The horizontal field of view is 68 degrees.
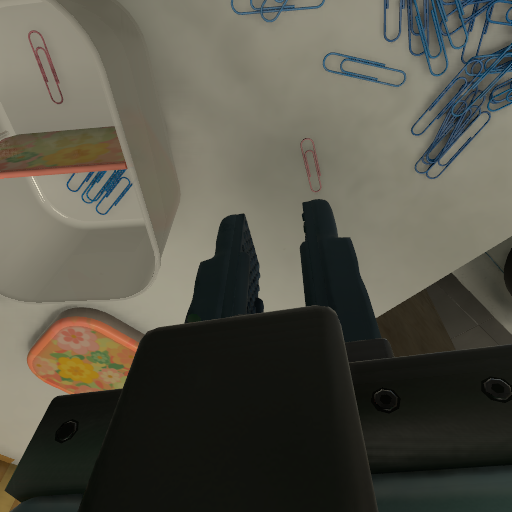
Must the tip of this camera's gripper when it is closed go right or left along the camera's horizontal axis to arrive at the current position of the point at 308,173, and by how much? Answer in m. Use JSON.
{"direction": "right", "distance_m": 0.024}

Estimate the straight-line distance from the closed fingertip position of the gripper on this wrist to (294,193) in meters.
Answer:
0.104

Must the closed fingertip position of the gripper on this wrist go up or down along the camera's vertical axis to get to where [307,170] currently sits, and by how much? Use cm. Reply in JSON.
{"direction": "up", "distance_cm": 4.7}

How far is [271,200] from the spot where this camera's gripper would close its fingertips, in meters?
0.105

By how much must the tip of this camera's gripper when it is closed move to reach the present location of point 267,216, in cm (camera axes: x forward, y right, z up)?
(10.8, -0.2, 1.9)

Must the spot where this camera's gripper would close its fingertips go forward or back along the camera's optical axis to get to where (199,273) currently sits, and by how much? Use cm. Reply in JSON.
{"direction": "back", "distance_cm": 3.4}

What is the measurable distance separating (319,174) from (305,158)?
0.57 inches

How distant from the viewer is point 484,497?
1.96 inches

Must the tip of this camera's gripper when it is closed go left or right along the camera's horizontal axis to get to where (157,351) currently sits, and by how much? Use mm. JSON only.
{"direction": "left", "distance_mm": 24}

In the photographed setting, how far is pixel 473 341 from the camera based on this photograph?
1.412 meters

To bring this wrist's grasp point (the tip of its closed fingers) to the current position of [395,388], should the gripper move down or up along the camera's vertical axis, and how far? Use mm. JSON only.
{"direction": "down", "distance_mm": 32}

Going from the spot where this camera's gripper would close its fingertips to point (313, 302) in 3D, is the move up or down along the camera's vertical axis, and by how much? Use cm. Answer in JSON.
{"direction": "down", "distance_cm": 2.1}

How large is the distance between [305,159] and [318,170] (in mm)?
11

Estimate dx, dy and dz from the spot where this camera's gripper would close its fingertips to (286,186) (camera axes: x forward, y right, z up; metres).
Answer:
(0.094, 0.011, 0.038)

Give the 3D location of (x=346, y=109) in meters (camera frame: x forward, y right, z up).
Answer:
(0.221, 0.053, 0.086)

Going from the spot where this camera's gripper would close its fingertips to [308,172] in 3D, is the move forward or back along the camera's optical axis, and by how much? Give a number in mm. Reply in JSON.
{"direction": "forward", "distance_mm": 87}

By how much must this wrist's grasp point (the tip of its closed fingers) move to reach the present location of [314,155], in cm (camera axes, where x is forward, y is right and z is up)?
(7.9, 2.7, 5.5)

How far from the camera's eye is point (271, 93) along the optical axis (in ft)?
0.713

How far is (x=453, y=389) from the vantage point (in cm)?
6.3
